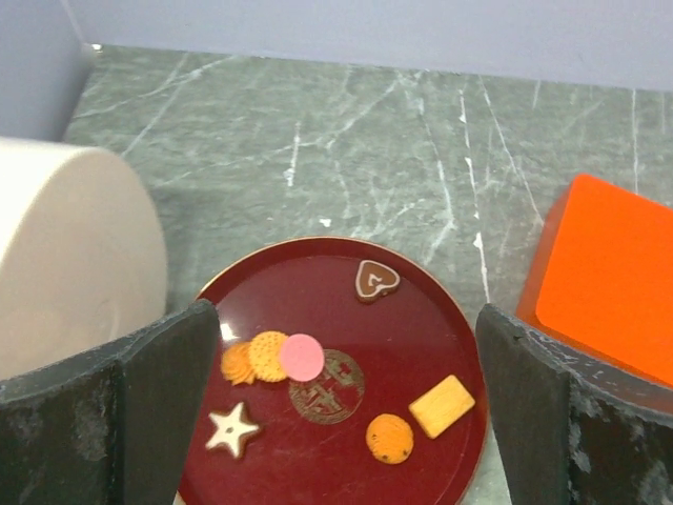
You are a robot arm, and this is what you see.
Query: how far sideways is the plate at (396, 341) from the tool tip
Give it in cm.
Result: About 4 cm right, I think.
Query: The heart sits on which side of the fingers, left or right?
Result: Right, no doubt.
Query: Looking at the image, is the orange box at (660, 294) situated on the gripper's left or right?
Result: Right for the orange box.
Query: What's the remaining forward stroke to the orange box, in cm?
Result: Looks like 17 cm.
